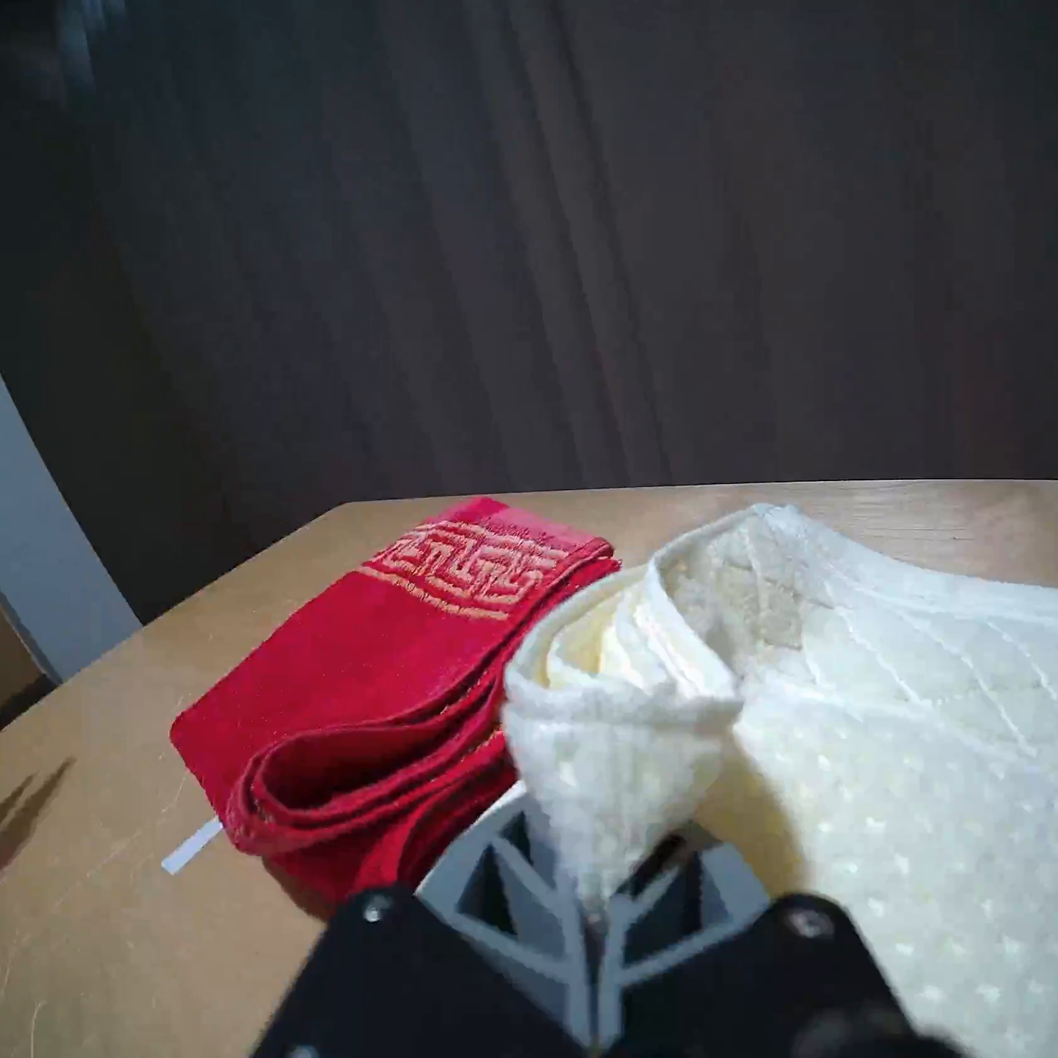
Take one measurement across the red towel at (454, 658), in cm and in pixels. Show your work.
Real span ≈ 18.1 cm
Opposite edges: (239, 850), (593, 536)
Span in pixels = √((593 − 239)² + (850 − 536)²) = 473 px
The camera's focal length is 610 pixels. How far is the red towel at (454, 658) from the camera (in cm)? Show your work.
Distance = focal length × real span / span in pixels = 610 × 18.1 / 473 = 23.3 cm
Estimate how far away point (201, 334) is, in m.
1.58
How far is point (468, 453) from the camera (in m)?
1.30
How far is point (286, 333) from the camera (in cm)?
139.3
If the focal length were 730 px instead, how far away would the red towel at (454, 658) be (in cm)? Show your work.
Distance = focal length × real span / span in pixels = 730 × 18.1 / 473 = 27.9 cm
